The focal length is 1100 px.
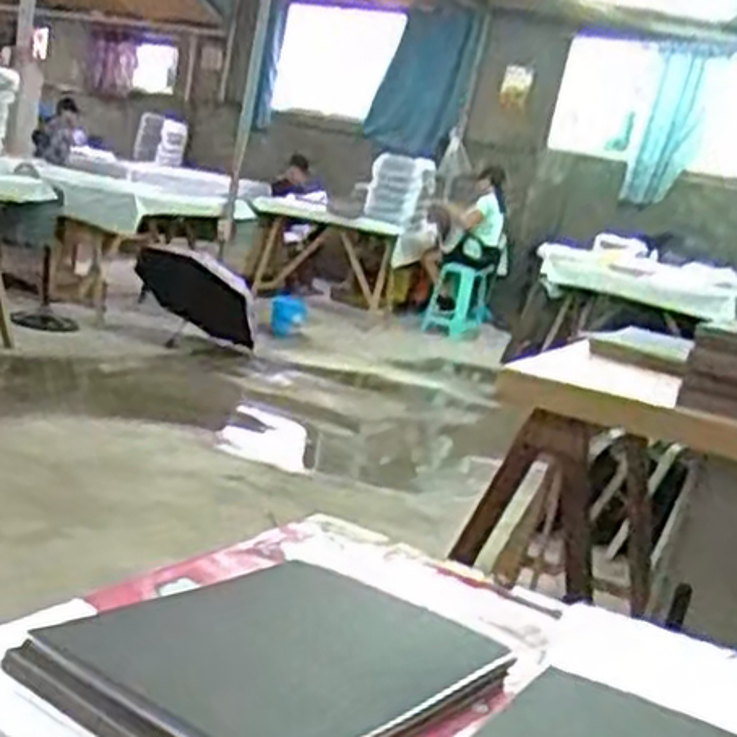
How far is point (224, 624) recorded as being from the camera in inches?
36.62

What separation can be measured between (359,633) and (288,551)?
1.046ft

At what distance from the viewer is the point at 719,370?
2029 mm

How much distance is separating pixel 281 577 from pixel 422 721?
240 millimetres

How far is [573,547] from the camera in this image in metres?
2.902

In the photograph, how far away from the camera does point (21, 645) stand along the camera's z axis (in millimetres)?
814

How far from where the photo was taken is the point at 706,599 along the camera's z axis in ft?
7.368

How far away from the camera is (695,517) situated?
224.8 centimetres

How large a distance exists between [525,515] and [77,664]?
2.185 meters

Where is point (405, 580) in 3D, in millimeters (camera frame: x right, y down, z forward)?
(42, 250, 1288)

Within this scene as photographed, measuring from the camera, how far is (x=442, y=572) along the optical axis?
128.4cm

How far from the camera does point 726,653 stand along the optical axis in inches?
43.09

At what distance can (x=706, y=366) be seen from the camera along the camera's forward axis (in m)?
2.033

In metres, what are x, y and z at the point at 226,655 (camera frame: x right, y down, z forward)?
(-0.118, 0.239, 0.892)

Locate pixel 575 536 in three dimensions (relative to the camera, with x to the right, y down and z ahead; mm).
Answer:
(530, 442, 2913)
